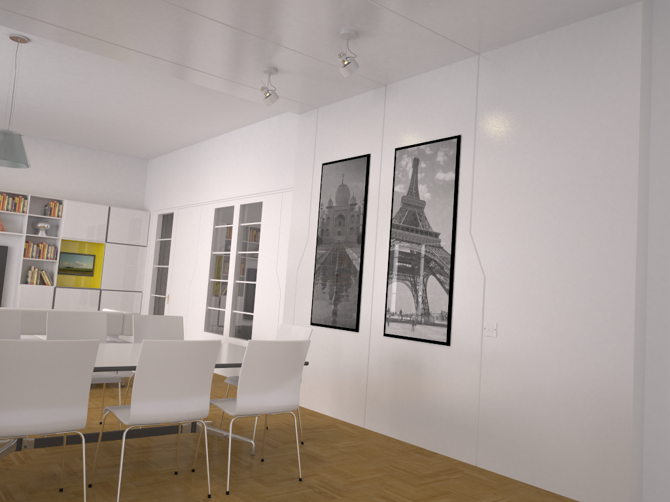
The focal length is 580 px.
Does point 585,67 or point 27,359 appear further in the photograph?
point 585,67

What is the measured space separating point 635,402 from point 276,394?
2.27m

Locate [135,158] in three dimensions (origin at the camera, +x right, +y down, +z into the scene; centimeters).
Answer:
(-377, -152, 1095)

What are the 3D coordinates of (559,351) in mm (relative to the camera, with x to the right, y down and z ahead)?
(1558, 787, 4033)

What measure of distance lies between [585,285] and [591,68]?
152cm

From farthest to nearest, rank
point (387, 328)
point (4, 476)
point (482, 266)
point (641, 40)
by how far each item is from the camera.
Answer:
1. point (387, 328)
2. point (482, 266)
3. point (641, 40)
4. point (4, 476)

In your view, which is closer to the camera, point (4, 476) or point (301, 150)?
point (4, 476)

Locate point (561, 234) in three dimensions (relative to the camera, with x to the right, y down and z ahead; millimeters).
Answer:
(1608, -28, 4115)

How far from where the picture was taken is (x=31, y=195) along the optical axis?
9481mm

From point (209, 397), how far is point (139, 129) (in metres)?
6.38

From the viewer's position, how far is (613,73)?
3949 millimetres

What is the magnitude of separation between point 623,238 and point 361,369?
2730 mm

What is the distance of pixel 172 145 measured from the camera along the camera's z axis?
9.73 meters

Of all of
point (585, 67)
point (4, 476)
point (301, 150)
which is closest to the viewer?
point (4, 476)

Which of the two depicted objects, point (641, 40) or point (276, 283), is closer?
point (641, 40)

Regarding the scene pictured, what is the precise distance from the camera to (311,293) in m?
6.33

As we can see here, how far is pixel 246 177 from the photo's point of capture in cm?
806

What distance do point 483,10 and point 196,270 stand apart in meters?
6.17

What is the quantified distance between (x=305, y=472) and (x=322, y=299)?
92.7 inches

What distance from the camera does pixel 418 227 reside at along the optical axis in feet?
17.0

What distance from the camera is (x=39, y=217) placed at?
9.69 metres

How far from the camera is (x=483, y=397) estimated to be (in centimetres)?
447

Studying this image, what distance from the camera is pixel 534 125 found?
14.4 feet
